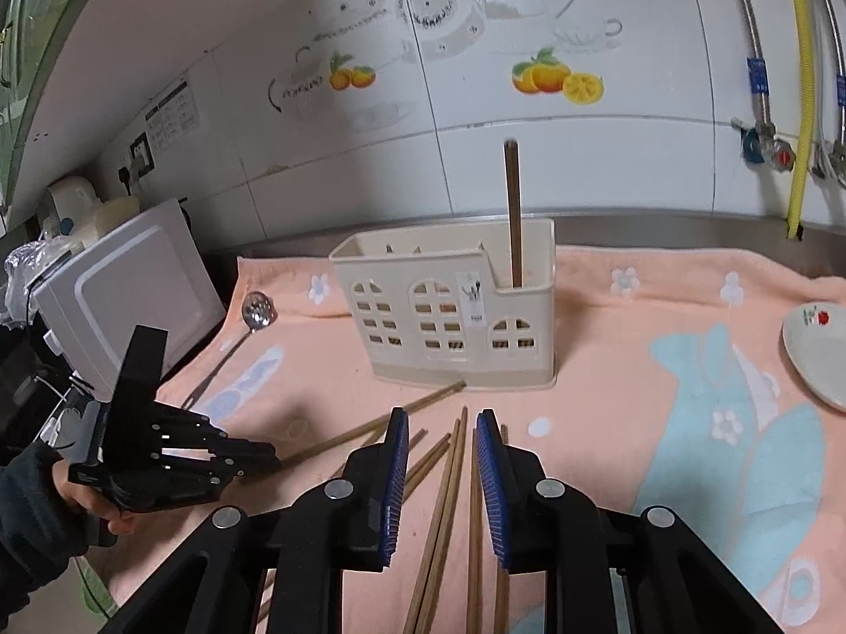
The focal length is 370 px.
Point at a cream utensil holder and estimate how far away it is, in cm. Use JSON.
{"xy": [439, 310], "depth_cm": 31.1}
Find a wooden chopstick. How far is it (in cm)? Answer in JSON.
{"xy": [373, 427], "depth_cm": 33.5}
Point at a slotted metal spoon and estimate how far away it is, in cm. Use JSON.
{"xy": [256, 310], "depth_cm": 54.7}
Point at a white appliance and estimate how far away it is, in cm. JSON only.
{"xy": [133, 292], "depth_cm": 41.3}
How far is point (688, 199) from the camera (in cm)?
34.2
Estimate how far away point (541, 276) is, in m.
0.319
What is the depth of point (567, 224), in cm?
38.8
